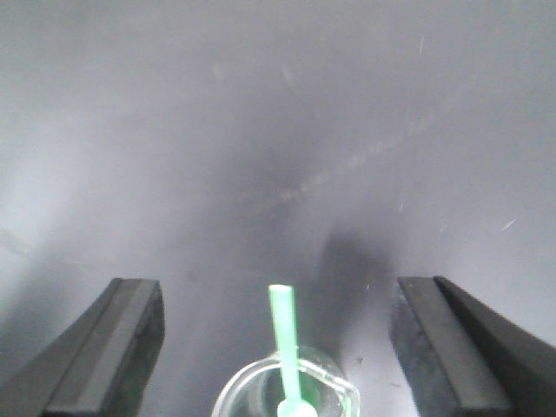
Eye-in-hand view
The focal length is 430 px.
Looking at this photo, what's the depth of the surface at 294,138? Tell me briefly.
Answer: Measured from the camera, the surface at 294,138 is 231 mm away.
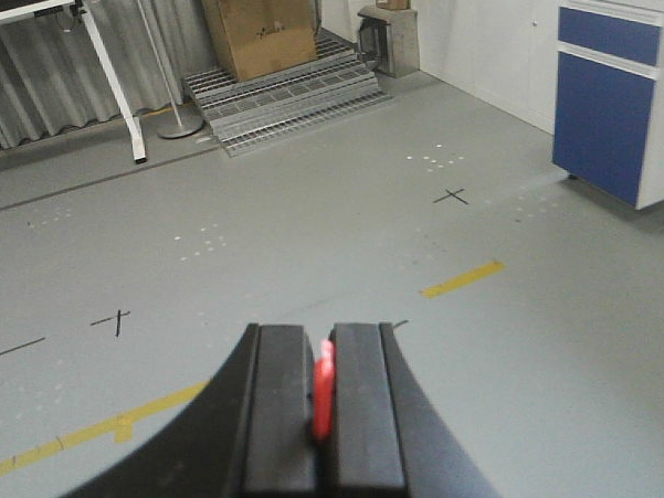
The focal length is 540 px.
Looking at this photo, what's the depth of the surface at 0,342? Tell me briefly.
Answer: Measured from the camera, the surface at 0,342 is 1792 mm away.
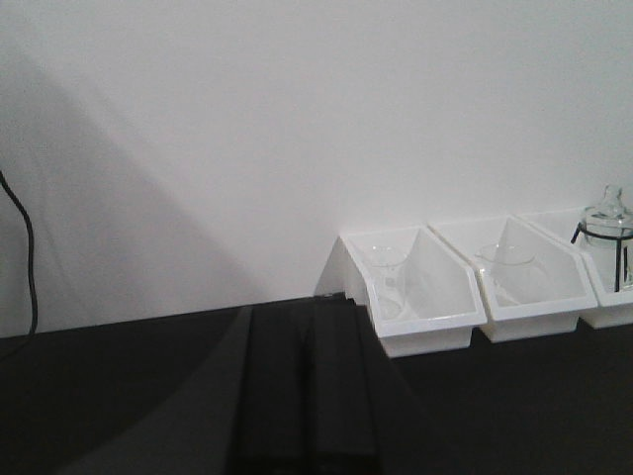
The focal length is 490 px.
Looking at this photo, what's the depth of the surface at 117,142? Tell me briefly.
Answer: Measured from the camera, the surface at 117,142 is 738 mm away.
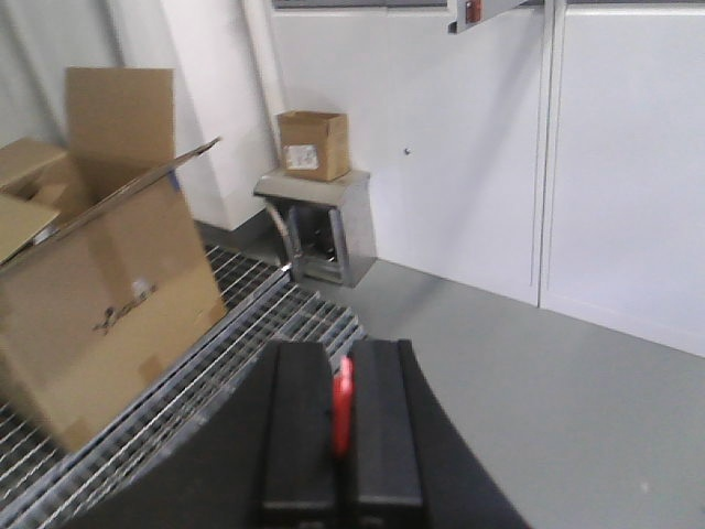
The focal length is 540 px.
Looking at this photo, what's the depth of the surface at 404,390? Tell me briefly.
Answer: Measured from the camera, the surface at 404,390 is 95 mm away.
